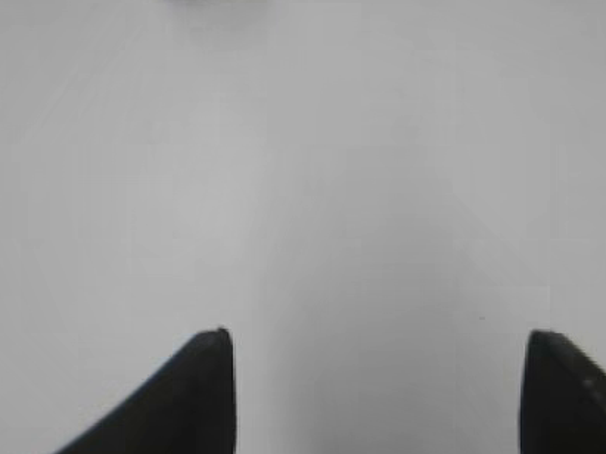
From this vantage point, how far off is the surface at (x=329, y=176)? Approximately 347 mm
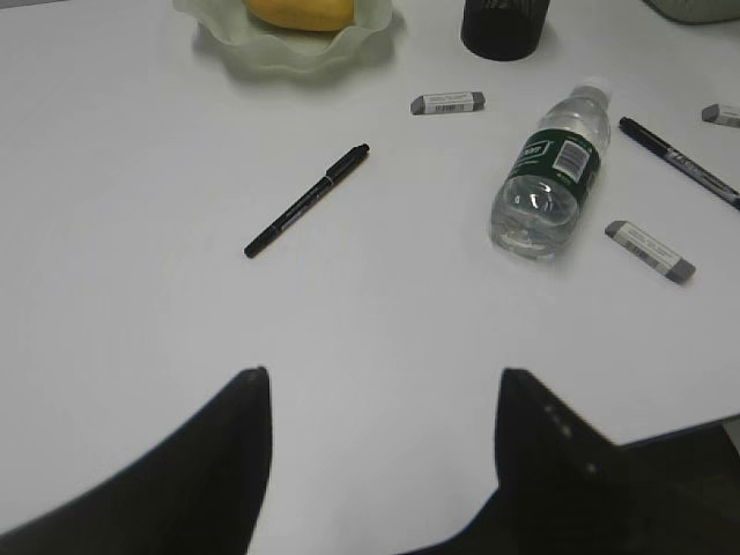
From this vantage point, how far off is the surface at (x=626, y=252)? Approximately 428 mm
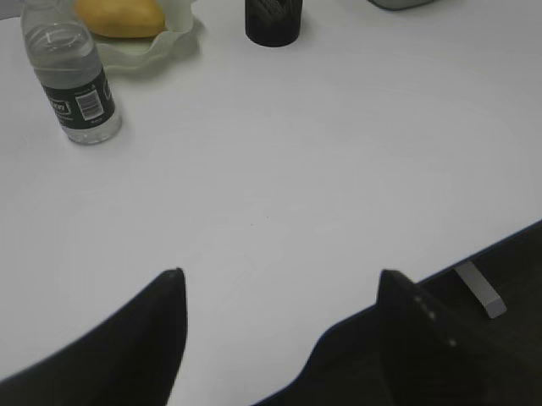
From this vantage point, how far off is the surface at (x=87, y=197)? Approximately 412 mm
